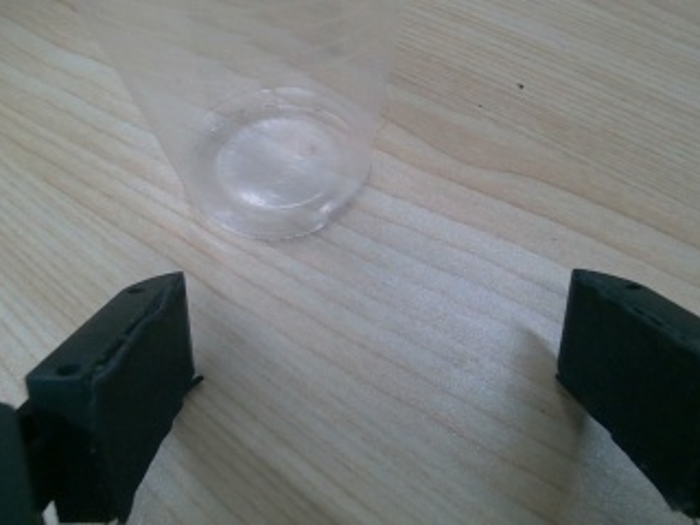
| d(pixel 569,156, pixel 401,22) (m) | 0.07 |
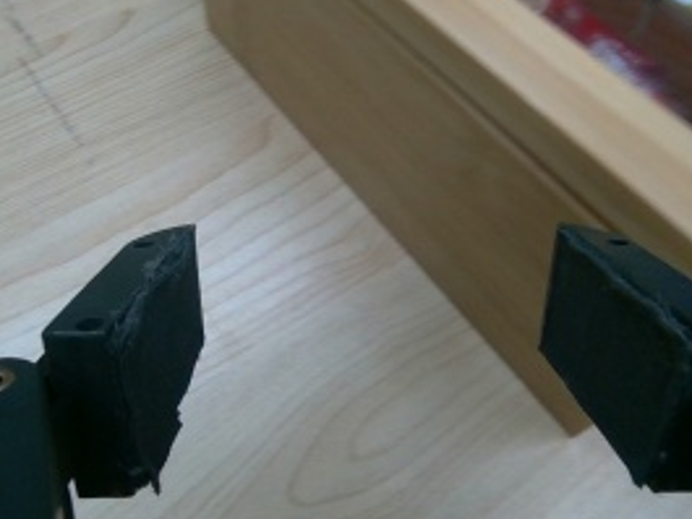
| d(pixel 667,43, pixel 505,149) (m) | 0.08 |
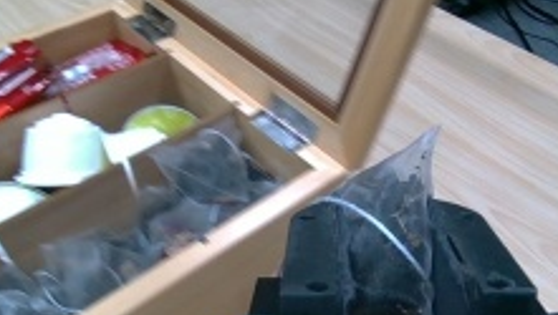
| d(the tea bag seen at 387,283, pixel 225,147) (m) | 0.21 |
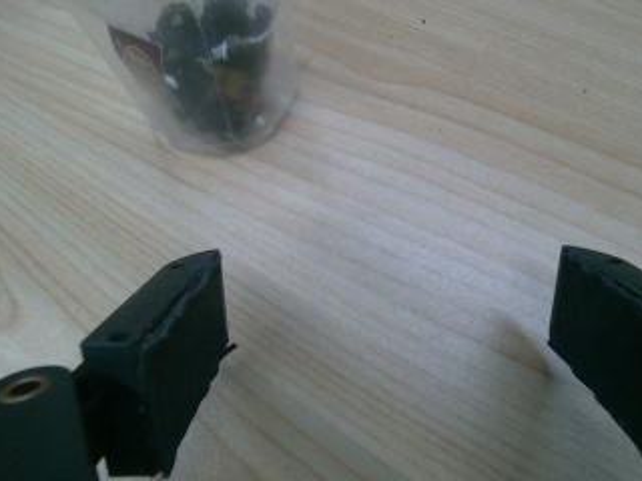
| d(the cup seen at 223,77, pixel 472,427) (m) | 0.11 |
